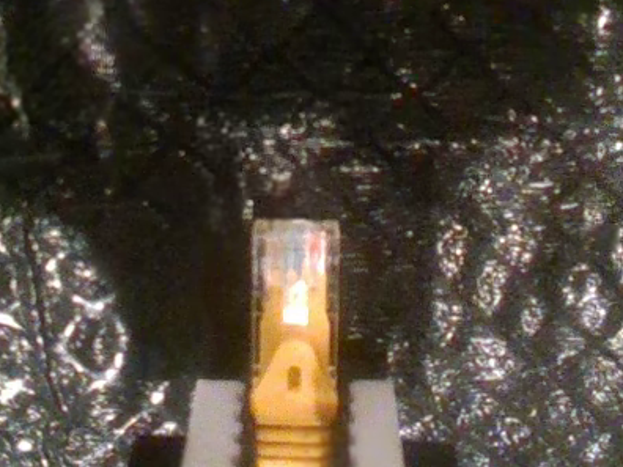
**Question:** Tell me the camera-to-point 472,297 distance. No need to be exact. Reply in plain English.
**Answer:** I'd estimate 14 centimeters.

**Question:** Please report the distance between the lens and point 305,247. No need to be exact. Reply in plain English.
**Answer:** Maybe 13 centimeters.

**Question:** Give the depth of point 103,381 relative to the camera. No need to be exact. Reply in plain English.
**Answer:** Depth: 14 centimeters.

